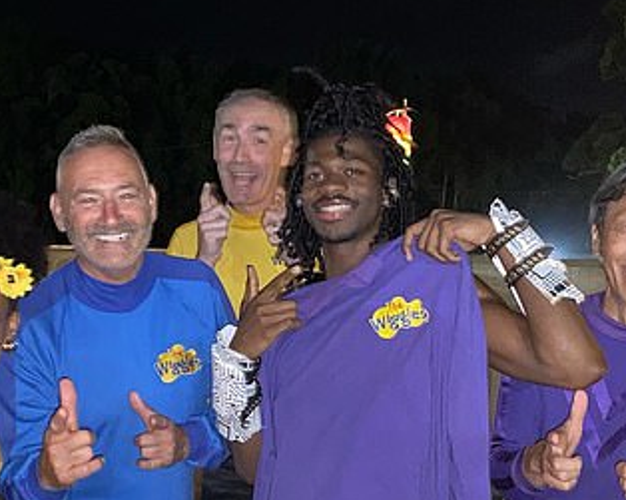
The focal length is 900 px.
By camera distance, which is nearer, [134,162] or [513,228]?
[513,228]

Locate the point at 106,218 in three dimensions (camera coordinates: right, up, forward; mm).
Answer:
(-656, 99, 2906)

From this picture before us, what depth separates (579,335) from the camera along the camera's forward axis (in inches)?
92.0

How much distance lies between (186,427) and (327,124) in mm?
1077

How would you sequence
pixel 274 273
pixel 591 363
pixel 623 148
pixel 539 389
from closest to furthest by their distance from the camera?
pixel 591 363
pixel 539 389
pixel 274 273
pixel 623 148

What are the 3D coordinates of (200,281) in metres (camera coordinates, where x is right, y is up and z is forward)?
(-0.39, -0.11, 3.12)

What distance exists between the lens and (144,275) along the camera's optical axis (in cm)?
303

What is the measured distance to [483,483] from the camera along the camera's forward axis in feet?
7.75

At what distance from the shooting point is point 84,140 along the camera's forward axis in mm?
3050

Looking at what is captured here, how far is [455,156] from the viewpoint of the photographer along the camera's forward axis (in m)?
39.7

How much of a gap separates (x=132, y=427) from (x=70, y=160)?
0.89 metres

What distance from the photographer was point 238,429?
8.84ft

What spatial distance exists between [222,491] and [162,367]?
2.73 feet

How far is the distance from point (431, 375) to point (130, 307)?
105 centimetres

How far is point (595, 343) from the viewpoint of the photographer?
93.3 inches

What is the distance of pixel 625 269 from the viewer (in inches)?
107

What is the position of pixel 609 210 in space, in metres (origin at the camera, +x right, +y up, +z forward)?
(0.92, 0.12, 2.81)

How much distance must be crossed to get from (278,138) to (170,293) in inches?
51.3

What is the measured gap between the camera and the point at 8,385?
9.01 ft

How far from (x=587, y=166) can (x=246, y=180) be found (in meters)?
23.6

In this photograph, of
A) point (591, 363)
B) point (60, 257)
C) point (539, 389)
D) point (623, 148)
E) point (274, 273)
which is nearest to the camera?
point (591, 363)

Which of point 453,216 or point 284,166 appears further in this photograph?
point 284,166

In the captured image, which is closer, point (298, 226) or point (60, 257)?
point (298, 226)
